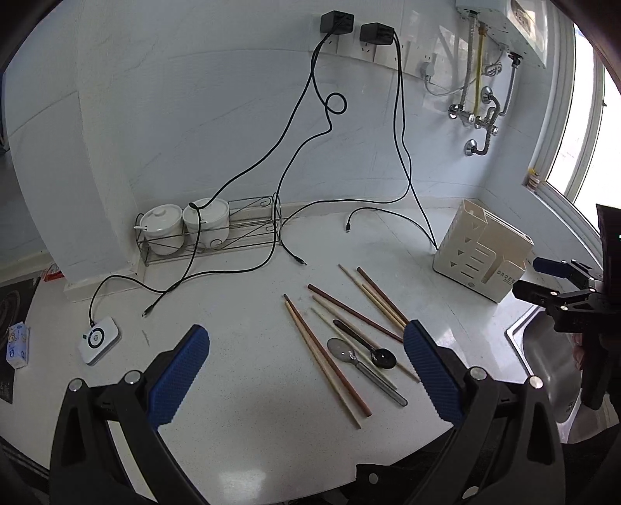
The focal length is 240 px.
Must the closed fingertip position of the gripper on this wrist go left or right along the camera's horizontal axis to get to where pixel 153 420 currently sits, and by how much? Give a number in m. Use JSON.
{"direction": "left", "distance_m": 0.050}

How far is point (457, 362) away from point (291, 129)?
49.8 centimetres

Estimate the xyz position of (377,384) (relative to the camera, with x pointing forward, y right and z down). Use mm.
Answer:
(314, 106, 187)

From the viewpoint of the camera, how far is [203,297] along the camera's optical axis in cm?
39.7

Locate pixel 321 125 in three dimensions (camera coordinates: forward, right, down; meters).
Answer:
(0.458, 0.032, -0.292)

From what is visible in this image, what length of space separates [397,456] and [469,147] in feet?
2.773

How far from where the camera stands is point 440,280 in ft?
1.604

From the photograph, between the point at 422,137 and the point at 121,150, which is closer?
the point at 121,150

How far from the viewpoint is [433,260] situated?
0.514 meters

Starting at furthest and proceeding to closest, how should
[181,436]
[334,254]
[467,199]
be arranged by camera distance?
1. [467,199]
2. [334,254]
3. [181,436]

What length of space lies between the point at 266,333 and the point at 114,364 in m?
0.276

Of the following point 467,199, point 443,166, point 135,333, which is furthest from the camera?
point 467,199

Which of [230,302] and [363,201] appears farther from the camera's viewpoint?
[363,201]

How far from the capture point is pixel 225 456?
21.8cm

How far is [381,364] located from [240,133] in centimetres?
49.3

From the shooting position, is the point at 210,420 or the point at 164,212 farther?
the point at 164,212

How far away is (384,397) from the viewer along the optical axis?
30.0 centimetres

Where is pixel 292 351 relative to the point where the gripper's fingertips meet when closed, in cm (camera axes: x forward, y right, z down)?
(21.6, -2.2, 10.4)

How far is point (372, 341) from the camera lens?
370 millimetres

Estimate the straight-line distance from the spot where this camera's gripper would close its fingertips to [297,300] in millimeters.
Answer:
290

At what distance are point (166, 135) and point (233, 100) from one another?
0.147m

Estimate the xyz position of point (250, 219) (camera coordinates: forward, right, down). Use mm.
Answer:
(558, -137, -98)

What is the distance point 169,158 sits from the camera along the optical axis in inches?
15.70

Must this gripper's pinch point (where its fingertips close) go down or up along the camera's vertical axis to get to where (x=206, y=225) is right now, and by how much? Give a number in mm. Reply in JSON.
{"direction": "up", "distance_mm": 100}

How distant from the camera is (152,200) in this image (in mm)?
445

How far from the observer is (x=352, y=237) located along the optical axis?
0.566m

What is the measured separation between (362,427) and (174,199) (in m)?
0.563
